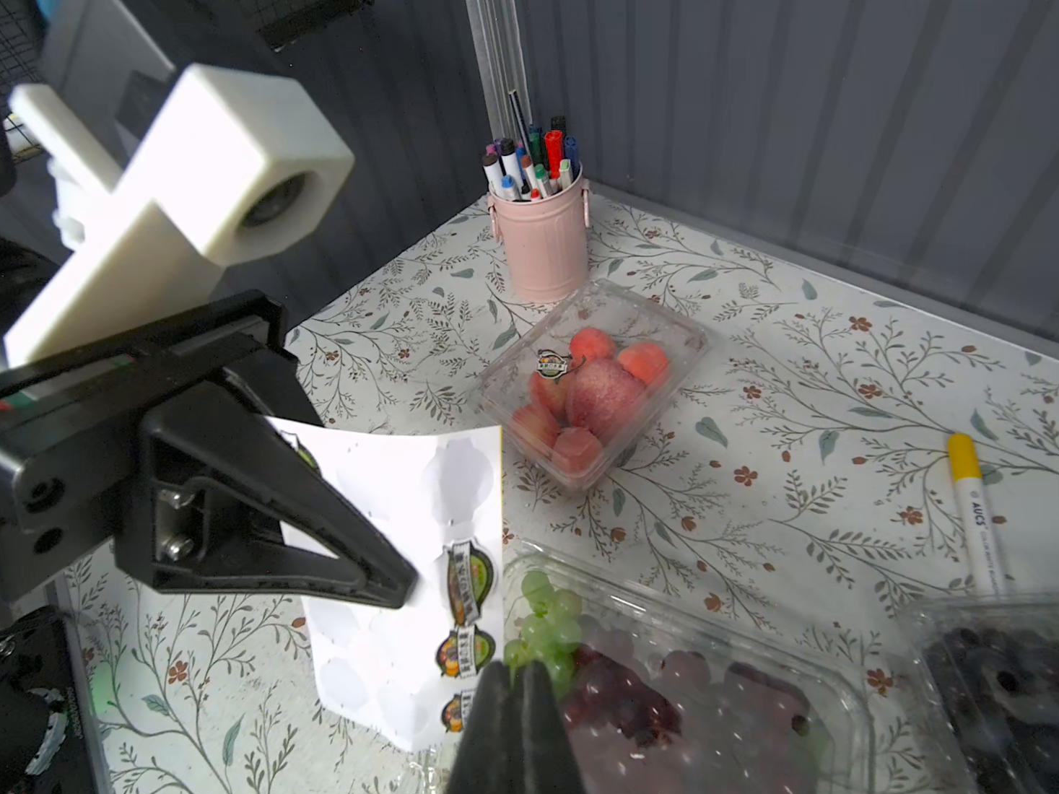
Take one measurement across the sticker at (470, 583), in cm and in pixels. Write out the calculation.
Actual size ≈ 2.5 cm
Edges: (470, 542), (470, 624)
Size in the image = 624 - 542 = 82 px
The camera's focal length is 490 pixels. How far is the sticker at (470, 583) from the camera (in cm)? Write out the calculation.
Depth = focal length × actual size / size in the image = 490 × 2.5 / 82 = 14.9 cm
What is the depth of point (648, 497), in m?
0.39
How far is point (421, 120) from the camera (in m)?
0.67
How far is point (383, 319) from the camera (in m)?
0.59
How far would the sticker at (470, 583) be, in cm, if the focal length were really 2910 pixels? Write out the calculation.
Depth = focal length × actual size / size in the image = 2910 × 2.5 / 82 = 88.7 cm
